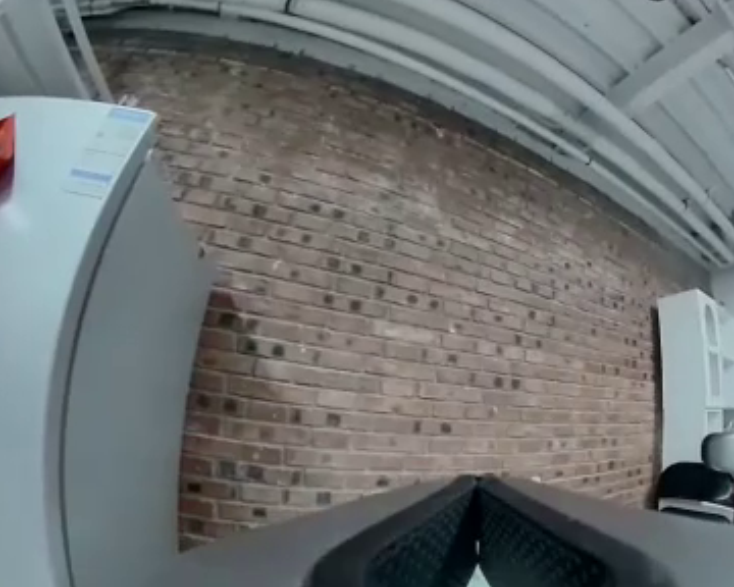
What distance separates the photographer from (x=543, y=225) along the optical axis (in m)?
1.268

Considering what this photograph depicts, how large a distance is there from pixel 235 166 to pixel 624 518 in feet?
4.010

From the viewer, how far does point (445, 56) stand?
3.534 ft

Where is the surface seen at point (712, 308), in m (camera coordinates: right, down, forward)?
(1.900, 0.027, 1.028)

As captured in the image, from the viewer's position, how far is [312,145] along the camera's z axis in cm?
112.4

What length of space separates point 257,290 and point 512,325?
0.896m

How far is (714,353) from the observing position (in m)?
0.939

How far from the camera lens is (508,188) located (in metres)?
1.279

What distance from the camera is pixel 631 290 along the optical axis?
51.58 inches

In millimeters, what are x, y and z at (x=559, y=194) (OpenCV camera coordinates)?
(958, -549, 1362)

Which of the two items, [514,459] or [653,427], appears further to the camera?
[653,427]

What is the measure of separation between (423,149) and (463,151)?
20.4 centimetres

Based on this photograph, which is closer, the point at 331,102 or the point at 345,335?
the point at 345,335

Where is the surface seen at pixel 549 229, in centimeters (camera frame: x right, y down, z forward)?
(83.4, -32.8, 127.0)

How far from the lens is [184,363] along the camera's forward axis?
0.741m

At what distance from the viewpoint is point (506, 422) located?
0.964m

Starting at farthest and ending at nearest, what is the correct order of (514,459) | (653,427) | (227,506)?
(653,427), (514,459), (227,506)

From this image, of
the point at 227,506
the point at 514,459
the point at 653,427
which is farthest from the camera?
the point at 653,427

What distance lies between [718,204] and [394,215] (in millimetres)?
2723

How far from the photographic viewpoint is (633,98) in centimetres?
103.8

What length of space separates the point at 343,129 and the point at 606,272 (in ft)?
4.707

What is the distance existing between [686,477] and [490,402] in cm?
116.7

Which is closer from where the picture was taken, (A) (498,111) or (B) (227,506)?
(B) (227,506)
